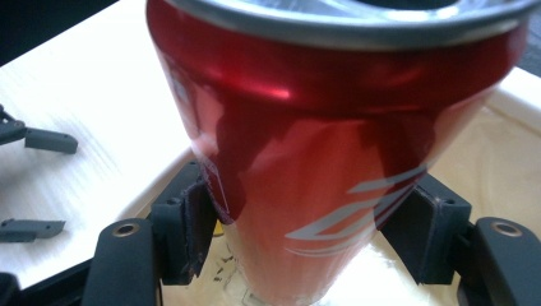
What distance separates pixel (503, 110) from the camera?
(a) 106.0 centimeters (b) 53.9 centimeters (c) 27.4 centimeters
c
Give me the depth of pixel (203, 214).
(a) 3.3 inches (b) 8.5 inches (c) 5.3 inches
a
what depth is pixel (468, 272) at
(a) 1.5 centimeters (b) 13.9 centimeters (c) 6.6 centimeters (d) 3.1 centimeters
c
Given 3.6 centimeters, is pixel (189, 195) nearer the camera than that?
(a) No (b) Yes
a
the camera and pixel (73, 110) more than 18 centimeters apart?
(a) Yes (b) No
a
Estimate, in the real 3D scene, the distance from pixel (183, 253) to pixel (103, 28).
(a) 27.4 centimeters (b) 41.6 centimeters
b
